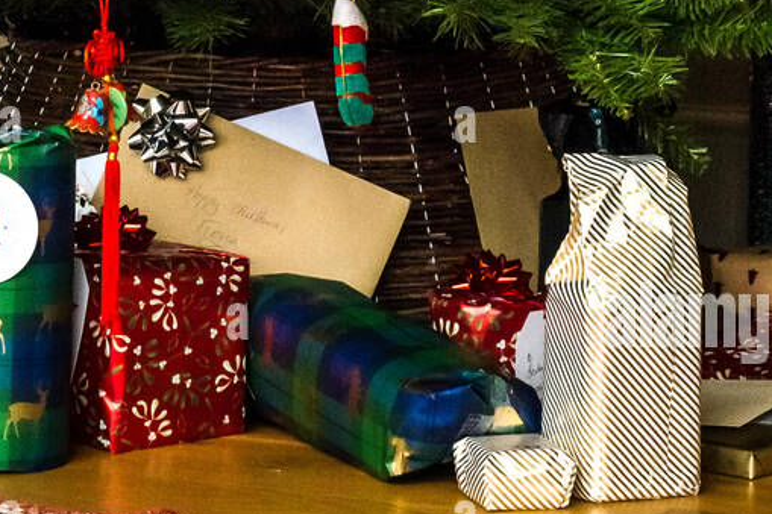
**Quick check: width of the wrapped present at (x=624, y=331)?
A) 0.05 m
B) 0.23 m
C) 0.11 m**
C) 0.11 m

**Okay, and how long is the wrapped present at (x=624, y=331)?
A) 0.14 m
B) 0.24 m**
B) 0.24 m

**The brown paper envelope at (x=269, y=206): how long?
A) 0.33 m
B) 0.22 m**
B) 0.22 m

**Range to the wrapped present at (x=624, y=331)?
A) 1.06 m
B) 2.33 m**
B) 2.33 m

